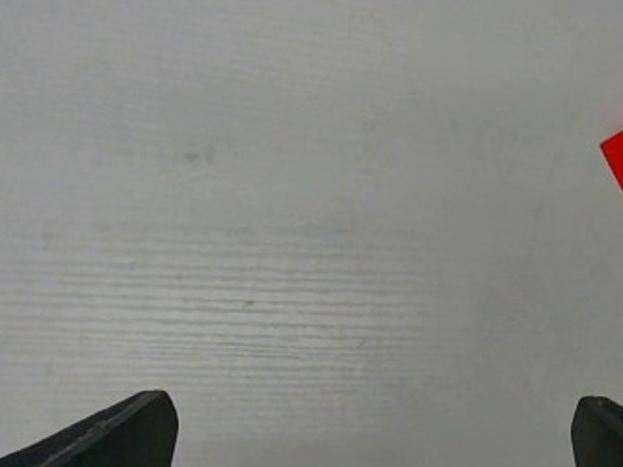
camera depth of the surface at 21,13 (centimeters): 29.7
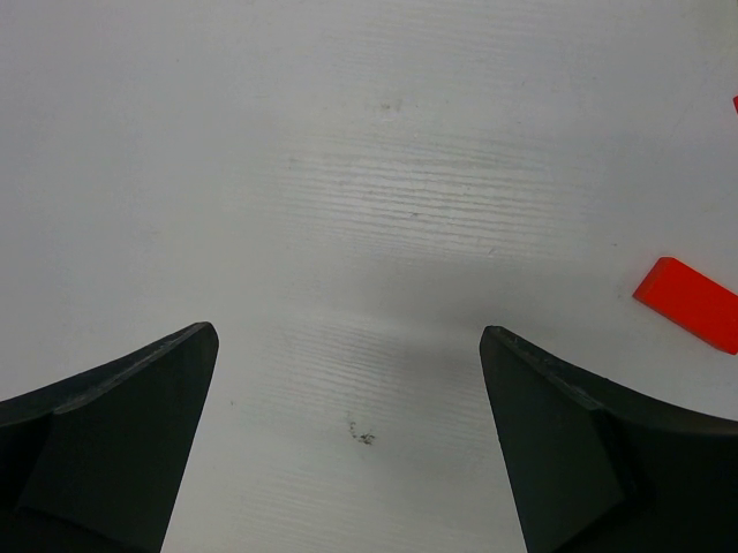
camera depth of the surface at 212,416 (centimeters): 27.5
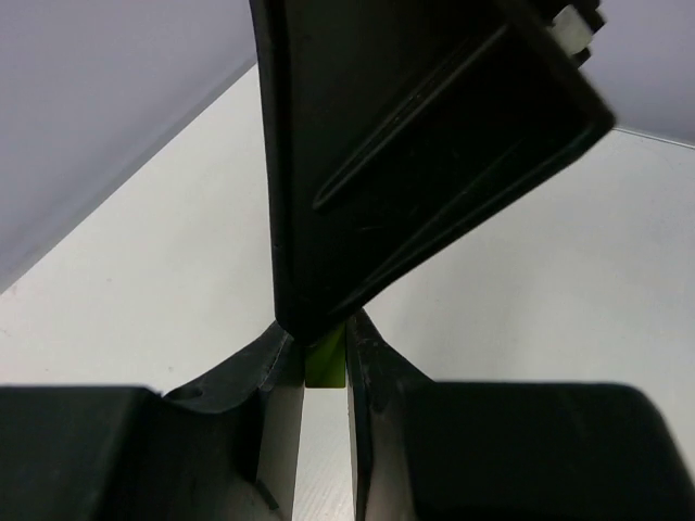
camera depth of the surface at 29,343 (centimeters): 39.9
